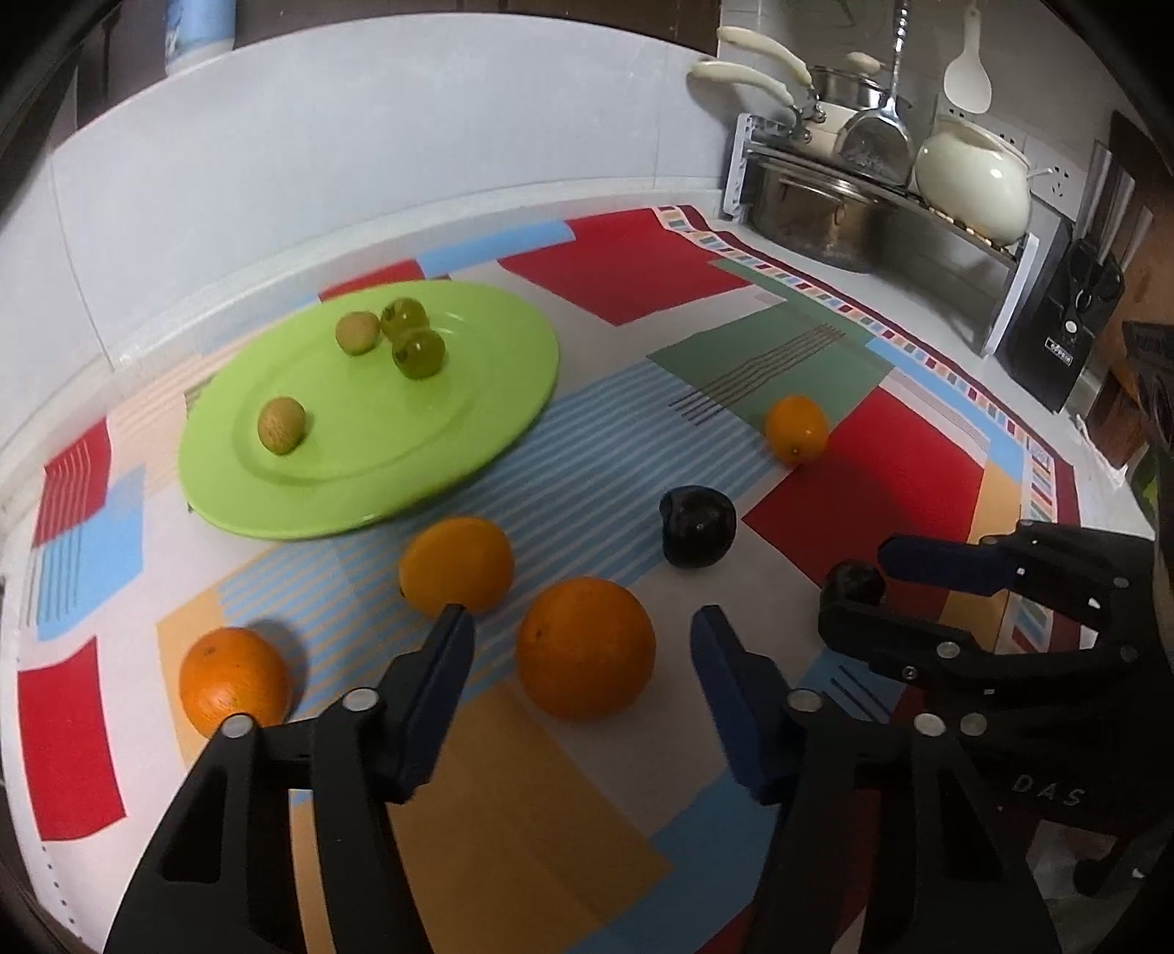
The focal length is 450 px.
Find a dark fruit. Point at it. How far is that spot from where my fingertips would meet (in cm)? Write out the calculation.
Where the fingertips would meet: pixel (580, 615), depth ≈ 13.1 cm
Dark fruit: pixel (698, 518), depth ≈ 14.8 cm
Ahead = object depth − fingertip depth = 14.8 − 13.1 = 1.7 cm
Right of the fingertips ≈ 4.0 cm
Down from the fingertips ≈ -2.8 cm
Total distance = √(ahead² + right² + down²) = √(1.7² + 4.0² + (-2.8)²) = 5.2 cm
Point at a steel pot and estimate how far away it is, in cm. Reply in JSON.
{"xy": [817, 216], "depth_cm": 40.6}
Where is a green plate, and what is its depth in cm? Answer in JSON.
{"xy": [385, 442], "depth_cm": 19.4}
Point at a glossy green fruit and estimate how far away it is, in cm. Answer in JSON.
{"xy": [417, 352], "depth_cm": 21.0}
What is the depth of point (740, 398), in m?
0.234
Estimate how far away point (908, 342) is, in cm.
32.4
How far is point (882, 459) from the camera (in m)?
0.210
